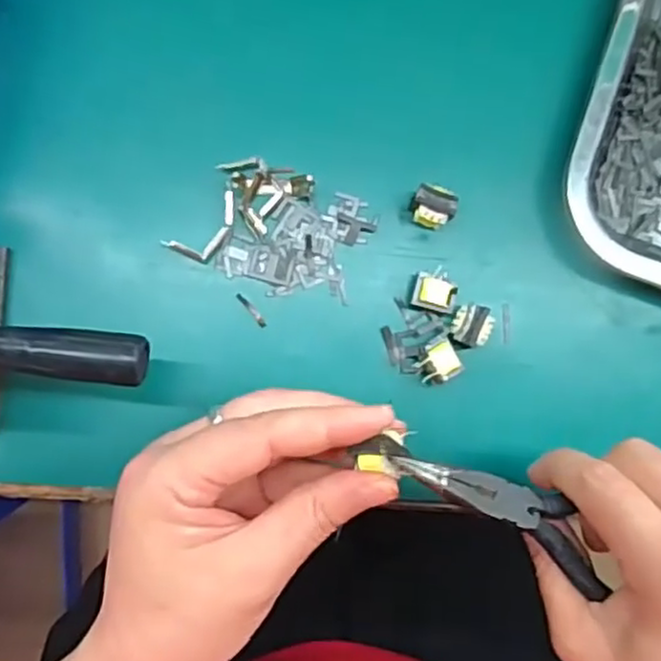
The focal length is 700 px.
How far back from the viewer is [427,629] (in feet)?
1.330

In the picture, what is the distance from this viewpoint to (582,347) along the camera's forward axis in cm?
32.7

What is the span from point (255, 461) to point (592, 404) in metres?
0.177

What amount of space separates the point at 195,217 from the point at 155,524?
142mm

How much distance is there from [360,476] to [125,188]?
16.7 centimetres

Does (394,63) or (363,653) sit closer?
(394,63)

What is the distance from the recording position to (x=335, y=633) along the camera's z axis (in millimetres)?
407

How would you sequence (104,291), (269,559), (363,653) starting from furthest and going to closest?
(363,653) → (104,291) → (269,559)

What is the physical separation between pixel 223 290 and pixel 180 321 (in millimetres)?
23

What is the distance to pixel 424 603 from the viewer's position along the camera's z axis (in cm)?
41.0

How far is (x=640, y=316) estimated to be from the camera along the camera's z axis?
1.081 ft

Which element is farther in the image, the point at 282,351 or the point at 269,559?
the point at 282,351

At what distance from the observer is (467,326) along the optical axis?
1.017 ft

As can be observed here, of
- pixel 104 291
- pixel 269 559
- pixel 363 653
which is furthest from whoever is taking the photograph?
pixel 363 653

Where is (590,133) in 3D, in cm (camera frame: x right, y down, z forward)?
(11.9, -9.0, 31.0)

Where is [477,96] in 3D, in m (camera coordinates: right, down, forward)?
(0.072, -0.114, 0.333)

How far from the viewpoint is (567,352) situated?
326 millimetres

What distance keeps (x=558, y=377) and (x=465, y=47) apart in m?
0.167

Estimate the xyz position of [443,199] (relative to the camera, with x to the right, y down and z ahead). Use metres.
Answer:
(0.052, -0.060, 0.310)

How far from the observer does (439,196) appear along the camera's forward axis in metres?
0.311

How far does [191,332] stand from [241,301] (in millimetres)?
26

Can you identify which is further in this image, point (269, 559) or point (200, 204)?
point (200, 204)

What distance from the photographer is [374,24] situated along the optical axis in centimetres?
33.1
